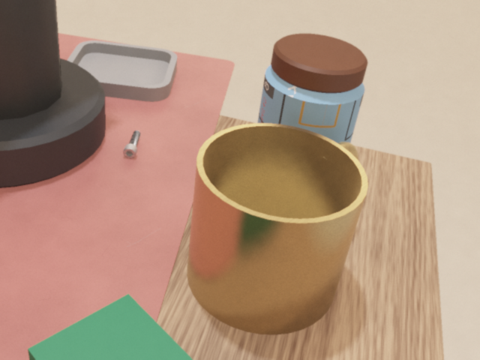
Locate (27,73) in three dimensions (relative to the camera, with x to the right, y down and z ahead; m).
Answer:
(-0.134, -0.067, 0.359)

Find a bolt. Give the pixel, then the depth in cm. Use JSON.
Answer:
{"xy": [132, 145], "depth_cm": 40.7}

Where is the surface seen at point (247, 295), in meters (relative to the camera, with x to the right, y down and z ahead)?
(0.004, 0.057, 0.282)

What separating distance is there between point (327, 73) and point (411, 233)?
126mm

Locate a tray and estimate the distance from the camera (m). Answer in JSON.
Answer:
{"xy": [128, 69], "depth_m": 0.518}

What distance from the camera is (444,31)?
3.459 metres

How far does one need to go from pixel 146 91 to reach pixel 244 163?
17.6cm

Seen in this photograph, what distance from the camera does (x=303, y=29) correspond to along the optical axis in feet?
10.481

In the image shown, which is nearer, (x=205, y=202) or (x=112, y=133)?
(x=205, y=202)

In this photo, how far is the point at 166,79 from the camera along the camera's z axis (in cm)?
48.8

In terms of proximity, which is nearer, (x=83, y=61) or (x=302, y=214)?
(x=302, y=214)

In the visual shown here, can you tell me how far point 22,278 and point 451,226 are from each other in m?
1.773

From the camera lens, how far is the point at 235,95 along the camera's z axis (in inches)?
96.50

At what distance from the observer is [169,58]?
53.4 centimetres

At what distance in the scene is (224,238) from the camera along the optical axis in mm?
270

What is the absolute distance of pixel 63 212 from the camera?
0.354 meters

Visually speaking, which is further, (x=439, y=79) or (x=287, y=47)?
(x=439, y=79)

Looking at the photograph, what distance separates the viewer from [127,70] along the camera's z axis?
0.517 m

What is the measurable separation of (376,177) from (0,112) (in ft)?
0.878
